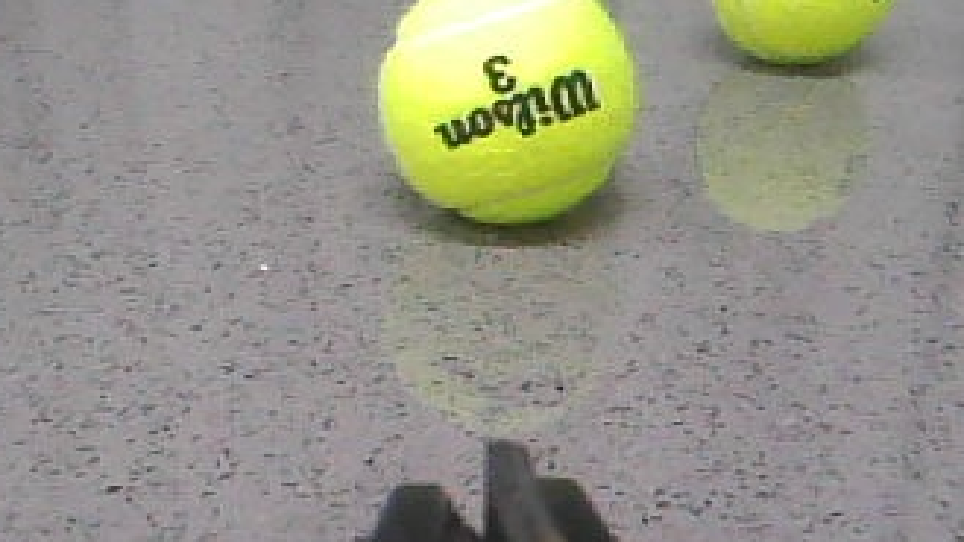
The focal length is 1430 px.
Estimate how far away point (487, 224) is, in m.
0.408
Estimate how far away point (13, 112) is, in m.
0.510
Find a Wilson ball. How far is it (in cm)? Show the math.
Location: (511, 92)
Opposite edges: (379, 95), (637, 95)
Apparent span = 637 − 379 = 258 px
Physical span ≈ 7.0 cm
Distance = focal length × physical span ÷ apparent span = 1430 × 7.0 ÷ 258 = 38.8 cm
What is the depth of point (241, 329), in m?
0.354
